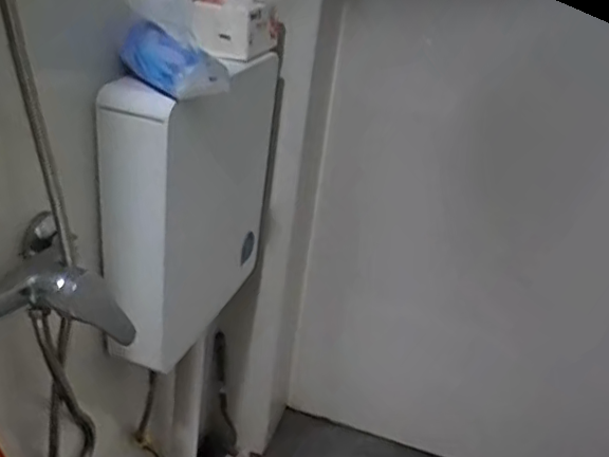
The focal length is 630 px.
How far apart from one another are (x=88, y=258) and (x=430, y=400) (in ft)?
3.525

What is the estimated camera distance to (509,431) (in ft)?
5.317

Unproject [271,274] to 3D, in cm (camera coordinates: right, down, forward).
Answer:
(-7.0, 9.6, 131.6)

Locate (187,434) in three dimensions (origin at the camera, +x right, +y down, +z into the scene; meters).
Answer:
(-0.221, 0.389, 1.189)

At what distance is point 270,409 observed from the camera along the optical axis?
1.479 m

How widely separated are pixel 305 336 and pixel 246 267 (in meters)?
0.454

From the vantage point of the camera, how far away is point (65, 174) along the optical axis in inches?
30.23

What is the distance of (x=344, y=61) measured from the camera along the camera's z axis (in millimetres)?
1757

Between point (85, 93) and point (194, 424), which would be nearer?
point (85, 93)

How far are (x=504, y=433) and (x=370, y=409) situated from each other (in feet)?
1.154

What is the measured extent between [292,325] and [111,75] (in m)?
0.817

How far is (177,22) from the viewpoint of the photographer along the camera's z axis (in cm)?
73.7

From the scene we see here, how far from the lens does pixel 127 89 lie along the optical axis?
0.725m

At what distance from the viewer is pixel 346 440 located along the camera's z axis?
5.224 feet

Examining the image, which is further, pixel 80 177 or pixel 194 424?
pixel 194 424

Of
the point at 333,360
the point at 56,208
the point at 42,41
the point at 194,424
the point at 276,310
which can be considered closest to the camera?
the point at 56,208

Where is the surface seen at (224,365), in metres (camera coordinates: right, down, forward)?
(-0.177, 0.303, 1.393)

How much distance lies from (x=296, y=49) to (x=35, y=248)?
22.41 inches

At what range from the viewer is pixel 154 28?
75.1 cm

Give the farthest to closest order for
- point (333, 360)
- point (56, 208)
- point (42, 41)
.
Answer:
point (333, 360) → point (42, 41) → point (56, 208)

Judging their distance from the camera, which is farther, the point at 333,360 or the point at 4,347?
the point at 333,360

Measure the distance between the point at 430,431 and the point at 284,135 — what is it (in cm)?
90.8

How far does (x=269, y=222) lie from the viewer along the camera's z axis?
4.011 ft
